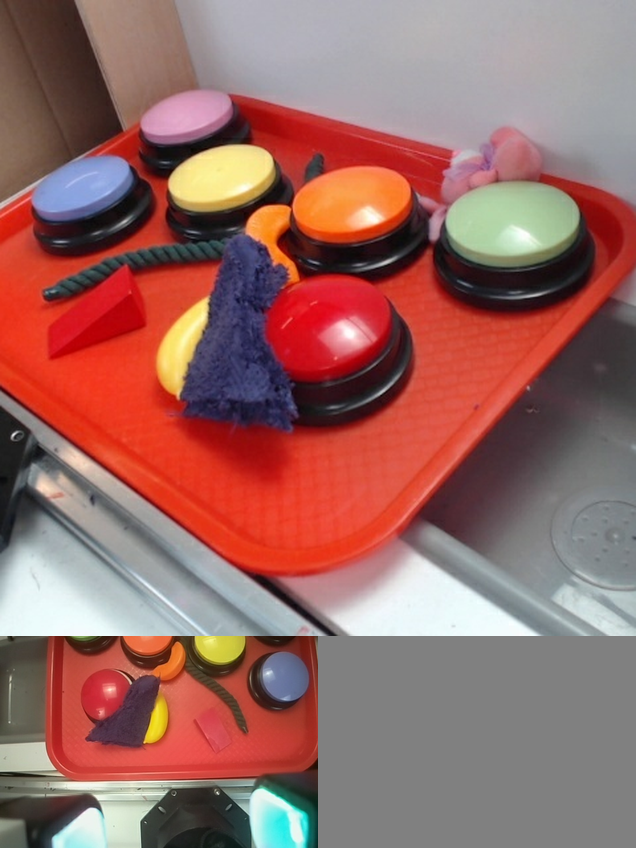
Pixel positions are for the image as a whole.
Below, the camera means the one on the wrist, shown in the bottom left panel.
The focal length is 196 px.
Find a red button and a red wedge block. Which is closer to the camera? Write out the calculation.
Red button: pixel (105, 694), depth ≈ 25.3 cm
Red wedge block: pixel (213, 728), depth ≈ 27.9 cm
Depths: 25.3 < 27.9
Answer: red button
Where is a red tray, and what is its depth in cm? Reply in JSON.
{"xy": [177, 766], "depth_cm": 28.9}
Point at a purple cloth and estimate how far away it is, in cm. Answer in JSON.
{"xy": [126, 717], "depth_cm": 24.9}
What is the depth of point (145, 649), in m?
0.26
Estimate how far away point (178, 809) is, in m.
0.26
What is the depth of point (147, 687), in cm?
24.1
